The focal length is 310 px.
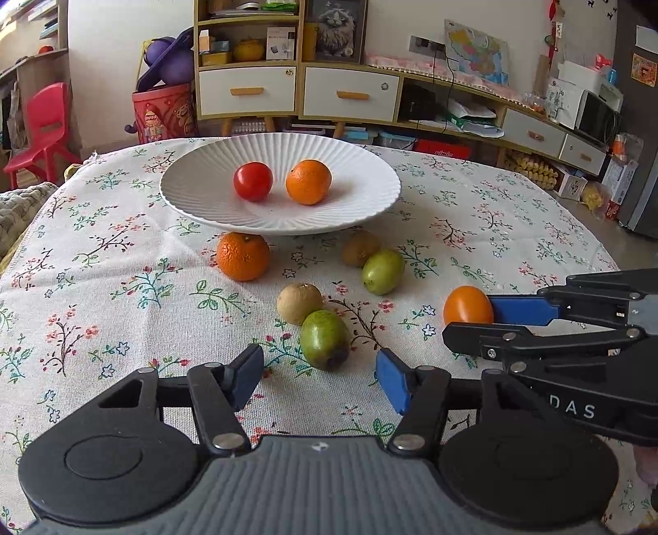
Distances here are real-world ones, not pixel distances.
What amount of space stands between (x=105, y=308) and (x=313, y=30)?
124.9cm

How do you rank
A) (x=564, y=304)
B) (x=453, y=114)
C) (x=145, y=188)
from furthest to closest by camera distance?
1. (x=453, y=114)
2. (x=145, y=188)
3. (x=564, y=304)

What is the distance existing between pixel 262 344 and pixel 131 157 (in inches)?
13.62

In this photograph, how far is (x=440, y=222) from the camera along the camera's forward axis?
0.954 ft

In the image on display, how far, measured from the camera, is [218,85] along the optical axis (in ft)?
2.974

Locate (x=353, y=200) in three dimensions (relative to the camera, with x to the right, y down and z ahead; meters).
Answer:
(0.028, -0.071, 0.258)

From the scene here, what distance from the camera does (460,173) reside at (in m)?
0.417

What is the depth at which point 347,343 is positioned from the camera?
15.8 cm

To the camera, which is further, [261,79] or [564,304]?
[261,79]

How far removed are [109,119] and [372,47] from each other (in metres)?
1.301

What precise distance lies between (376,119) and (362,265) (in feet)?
3.553

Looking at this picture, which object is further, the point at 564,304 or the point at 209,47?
the point at 209,47

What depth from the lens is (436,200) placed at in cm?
33.3

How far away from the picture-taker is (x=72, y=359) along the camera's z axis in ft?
0.462

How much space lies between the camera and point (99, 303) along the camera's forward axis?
17.7 centimetres

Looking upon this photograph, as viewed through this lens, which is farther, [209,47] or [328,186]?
[209,47]

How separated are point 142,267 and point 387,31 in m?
1.432

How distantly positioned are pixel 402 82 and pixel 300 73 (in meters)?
0.394

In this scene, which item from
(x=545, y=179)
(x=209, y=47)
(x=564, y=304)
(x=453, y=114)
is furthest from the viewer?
(x=545, y=179)

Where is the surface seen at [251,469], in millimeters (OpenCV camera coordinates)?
(-14, 37, 51)

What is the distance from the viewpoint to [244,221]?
23.2cm

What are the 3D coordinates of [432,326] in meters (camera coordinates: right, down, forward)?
(0.073, 0.029, 0.188)

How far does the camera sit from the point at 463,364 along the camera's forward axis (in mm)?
167
